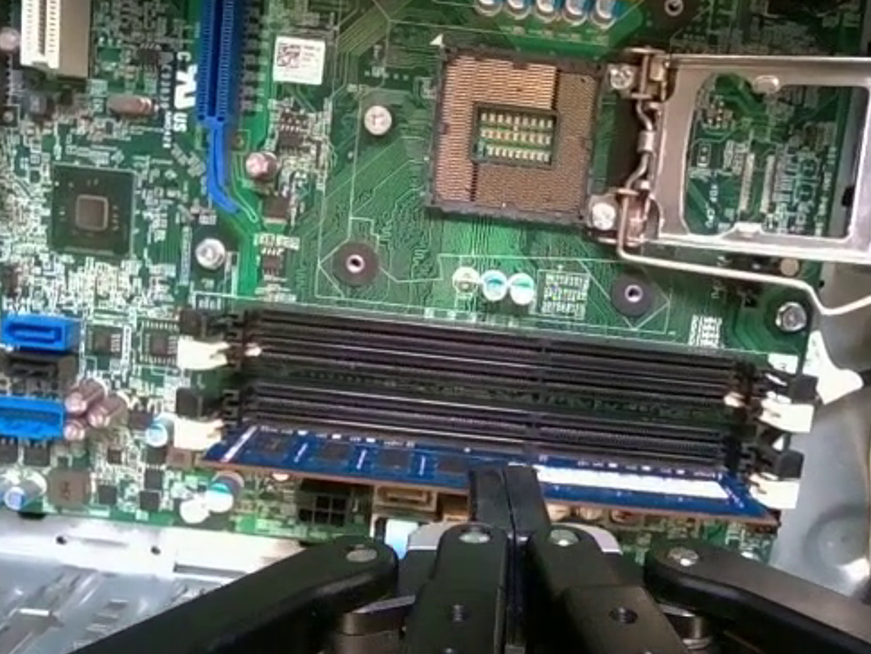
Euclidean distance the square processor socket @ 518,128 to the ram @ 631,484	9.6 cm
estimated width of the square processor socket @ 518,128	4.1 cm
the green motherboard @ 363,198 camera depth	18.9 cm
